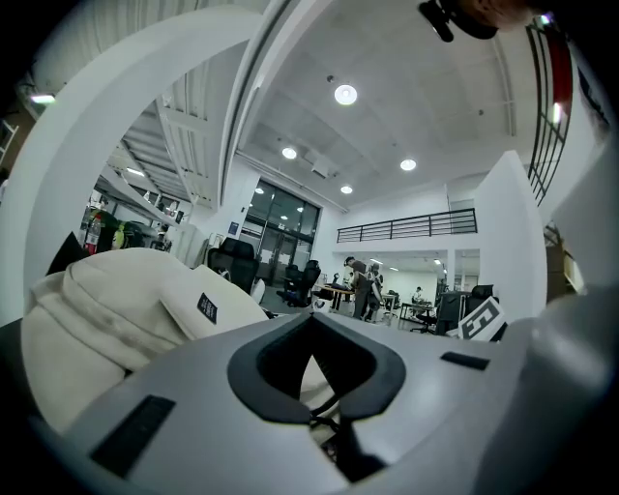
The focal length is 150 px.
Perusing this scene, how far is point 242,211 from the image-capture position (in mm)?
5303

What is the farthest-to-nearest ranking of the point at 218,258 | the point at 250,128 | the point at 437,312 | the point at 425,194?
the point at 425,194
the point at 250,128
the point at 437,312
the point at 218,258

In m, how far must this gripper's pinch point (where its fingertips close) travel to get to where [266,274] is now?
6.232

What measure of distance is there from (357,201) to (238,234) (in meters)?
6.197

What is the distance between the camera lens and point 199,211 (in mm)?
4485

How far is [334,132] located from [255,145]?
328.3cm

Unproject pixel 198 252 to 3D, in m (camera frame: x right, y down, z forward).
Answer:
(-3.821, 0.337, 4.393)

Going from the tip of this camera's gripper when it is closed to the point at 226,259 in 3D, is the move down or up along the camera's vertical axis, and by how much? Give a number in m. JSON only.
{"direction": "down", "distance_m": 0.105}

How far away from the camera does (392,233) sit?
542.6 cm

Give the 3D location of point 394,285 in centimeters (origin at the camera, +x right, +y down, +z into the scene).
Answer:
(392.8, 196.5, 605.9)

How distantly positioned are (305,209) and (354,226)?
8.501 ft

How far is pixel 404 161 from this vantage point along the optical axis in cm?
405.4

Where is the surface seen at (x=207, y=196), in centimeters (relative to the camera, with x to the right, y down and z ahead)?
(-341.5, -156.9, 425.1)

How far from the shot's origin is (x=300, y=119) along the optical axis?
165.77 inches

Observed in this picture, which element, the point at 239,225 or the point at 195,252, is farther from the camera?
the point at 239,225

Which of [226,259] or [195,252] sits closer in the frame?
[226,259]

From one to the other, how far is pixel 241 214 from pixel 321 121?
4.446 m

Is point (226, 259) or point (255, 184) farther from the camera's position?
point (255, 184)

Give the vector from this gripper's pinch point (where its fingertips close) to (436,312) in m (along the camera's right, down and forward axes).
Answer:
(2.753, 1.455, 2.283)

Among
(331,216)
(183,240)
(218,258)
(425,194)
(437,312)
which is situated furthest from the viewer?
(331,216)

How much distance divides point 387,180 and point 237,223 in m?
6.525

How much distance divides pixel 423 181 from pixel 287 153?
5.676m

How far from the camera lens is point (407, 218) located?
5.022m

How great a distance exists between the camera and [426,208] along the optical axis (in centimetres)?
458.4

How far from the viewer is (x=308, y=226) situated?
7210mm

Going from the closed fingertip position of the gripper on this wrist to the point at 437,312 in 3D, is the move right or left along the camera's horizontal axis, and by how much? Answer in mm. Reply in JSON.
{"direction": "right", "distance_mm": 2747}

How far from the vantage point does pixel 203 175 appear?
2.977 m
